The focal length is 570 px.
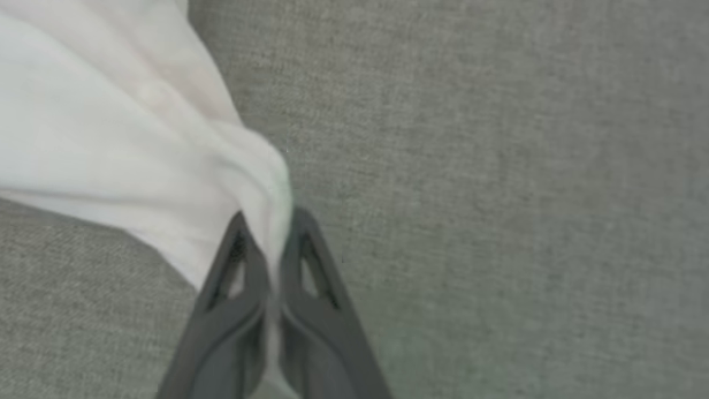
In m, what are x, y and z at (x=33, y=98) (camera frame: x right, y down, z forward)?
(-0.074, -0.024, 0.120)

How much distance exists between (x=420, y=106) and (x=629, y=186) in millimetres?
69

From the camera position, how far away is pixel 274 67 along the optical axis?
160 millimetres

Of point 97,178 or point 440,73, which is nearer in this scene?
point 97,178

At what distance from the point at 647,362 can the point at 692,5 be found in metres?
0.113

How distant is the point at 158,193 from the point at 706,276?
16.6cm

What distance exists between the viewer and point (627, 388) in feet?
0.588

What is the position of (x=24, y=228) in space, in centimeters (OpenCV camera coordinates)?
(-8.7, 0.8, 13.7)

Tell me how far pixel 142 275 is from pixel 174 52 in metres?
0.060

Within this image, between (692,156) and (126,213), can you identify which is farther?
(692,156)

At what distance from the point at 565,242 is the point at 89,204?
0.443ft

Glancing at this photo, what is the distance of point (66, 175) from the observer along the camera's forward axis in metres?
0.122

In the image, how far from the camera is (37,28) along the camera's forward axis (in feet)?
0.401

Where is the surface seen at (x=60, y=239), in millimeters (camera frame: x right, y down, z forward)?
(-78, 10, 139)

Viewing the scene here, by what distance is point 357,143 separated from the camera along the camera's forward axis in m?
0.164

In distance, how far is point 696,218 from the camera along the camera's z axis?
188 millimetres

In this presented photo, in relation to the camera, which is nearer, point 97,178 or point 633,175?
point 97,178

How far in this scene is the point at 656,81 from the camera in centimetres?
18.9

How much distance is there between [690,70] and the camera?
192mm

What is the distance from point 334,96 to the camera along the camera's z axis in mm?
164
